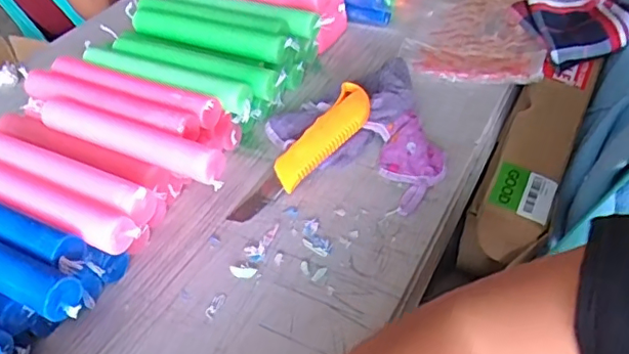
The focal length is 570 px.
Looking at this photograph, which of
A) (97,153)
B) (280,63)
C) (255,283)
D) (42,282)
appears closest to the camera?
(42,282)

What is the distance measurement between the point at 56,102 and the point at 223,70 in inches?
6.05

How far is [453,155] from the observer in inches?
21.22

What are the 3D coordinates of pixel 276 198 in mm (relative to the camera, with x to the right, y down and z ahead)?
(-34, 19, 501)

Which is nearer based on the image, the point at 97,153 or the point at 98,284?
the point at 98,284

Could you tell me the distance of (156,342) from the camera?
40.9 cm

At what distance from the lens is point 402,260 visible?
0.45m

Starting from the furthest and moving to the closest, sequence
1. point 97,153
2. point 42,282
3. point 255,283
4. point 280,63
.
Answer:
point 280,63, point 97,153, point 255,283, point 42,282

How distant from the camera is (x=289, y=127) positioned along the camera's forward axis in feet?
1.84

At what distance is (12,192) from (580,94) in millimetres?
568

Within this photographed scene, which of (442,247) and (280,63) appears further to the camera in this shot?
(280,63)

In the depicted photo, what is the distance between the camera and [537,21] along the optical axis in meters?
0.65

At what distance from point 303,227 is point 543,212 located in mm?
260

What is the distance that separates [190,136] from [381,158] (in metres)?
0.17

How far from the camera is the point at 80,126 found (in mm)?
501

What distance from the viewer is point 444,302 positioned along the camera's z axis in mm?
310

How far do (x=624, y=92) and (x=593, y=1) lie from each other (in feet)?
0.50

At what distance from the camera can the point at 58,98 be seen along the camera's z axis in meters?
0.52

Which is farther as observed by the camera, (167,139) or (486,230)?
(486,230)

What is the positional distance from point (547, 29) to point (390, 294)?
0.39 meters

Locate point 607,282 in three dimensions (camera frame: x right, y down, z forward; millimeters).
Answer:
(125, 45, 242)

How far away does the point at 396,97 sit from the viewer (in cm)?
55.1

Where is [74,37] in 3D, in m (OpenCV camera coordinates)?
(-0.450, -0.262, 1.069)
